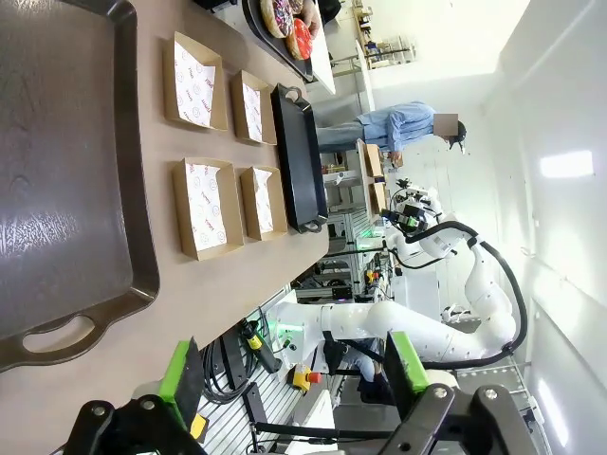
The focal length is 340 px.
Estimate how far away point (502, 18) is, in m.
2.92
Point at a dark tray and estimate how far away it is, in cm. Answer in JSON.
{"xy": [77, 246], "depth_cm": 29.7}
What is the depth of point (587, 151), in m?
1.77
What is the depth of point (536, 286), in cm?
291.3
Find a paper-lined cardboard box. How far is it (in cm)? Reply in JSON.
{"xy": [188, 193], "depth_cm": 44.4}
